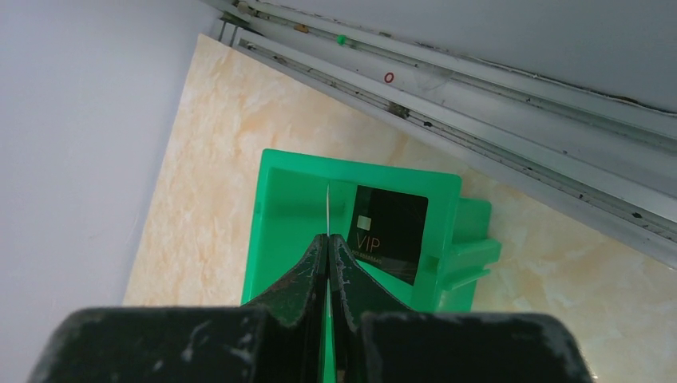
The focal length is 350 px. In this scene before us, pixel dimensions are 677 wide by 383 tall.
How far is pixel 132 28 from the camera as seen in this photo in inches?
15.02

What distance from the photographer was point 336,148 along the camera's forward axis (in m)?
0.271

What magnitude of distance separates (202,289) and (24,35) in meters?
0.305

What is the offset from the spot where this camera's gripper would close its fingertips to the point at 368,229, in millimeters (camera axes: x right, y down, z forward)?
(24, 3, 84)

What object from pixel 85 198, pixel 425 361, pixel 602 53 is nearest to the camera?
pixel 425 361

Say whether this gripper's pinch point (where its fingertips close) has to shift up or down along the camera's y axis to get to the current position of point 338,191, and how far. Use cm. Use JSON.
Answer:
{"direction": "up", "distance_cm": 2.2}

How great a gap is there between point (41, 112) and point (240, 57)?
222 millimetres

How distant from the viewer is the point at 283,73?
1.045ft

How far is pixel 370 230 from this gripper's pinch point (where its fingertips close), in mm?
87

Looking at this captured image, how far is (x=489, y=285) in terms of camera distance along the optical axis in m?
0.192

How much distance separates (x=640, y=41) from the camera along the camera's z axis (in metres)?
0.193

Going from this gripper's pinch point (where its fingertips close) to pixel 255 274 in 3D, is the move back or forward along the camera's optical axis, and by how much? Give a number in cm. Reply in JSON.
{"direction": "forward", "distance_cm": 5.1}

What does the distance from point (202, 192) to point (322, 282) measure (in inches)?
13.42

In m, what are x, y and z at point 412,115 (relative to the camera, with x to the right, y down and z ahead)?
(0.055, -0.059, 0.260)

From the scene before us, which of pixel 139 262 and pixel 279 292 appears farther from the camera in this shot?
pixel 139 262

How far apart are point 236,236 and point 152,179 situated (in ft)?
0.716

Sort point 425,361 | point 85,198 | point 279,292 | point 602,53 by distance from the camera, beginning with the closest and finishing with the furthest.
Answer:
point 425,361 → point 279,292 → point 602,53 → point 85,198

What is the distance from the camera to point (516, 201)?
0.186 meters

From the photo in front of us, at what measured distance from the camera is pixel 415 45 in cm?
28.7

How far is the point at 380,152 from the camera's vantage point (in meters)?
0.245

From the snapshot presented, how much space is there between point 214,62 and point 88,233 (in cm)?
28.9

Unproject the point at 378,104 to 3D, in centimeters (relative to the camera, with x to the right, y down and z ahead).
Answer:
(3.2, -7.3, 28.0)

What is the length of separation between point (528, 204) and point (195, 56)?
1.351ft

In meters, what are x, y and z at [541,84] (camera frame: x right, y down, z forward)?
(0.133, -0.072, 0.225)

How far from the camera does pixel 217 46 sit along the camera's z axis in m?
0.396

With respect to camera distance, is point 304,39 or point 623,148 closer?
point 623,148
